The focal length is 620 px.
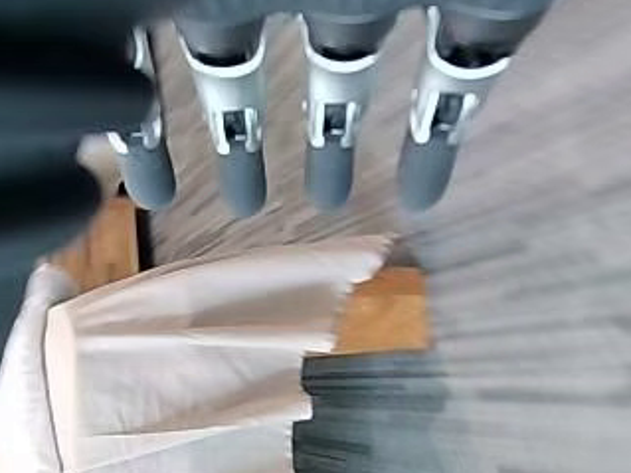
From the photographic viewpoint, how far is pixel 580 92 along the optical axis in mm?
845

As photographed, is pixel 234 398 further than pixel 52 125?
Yes

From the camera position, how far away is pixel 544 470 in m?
0.855

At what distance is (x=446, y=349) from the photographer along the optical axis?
1017 millimetres

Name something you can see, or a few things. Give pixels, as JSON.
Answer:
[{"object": "bed skirt", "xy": [190, 378]}]

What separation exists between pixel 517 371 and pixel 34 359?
26.32 inches

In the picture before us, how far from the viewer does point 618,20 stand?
808 mm

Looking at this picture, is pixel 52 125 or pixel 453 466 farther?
pixel 453 466

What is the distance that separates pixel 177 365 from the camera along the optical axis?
0.798 meters

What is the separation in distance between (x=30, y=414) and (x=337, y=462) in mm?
694

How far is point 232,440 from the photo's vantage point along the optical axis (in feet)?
2.665

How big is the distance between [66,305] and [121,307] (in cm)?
7.0

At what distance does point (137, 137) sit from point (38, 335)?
75.4 cm

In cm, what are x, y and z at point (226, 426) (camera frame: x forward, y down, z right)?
(79.7, 25.2, -11.6)

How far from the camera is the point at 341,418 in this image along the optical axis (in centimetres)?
125.9

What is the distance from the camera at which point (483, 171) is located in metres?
0.971

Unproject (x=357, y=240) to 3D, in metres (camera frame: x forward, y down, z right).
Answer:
(0.975, 0.009, 0.063)

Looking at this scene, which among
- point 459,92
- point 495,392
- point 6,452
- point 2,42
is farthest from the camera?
point 495,392
